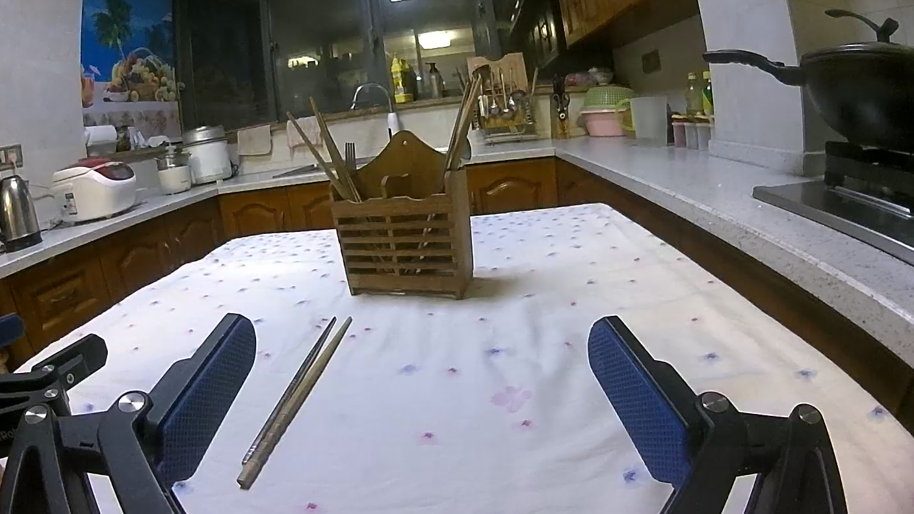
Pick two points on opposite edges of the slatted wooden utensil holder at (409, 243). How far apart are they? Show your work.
True size ≈ 18.8 cm
Edges: (395, 134), (406, 293)
Size in pixels = √((406 - 395)² + (293 - 134)²) = 159 px
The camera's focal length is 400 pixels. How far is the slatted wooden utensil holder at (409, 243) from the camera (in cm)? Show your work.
Distance = focal length × true size / size in pixels = 400 × 18.8 / 159 = 47.3 cm
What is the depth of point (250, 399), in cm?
26.8
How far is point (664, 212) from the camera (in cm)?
54.7
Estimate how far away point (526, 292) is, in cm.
40.5
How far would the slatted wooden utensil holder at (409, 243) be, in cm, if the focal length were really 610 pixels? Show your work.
Distance = focal length × true size / size in pixels = 610 × 18.8 / 159 = 72.1 cm
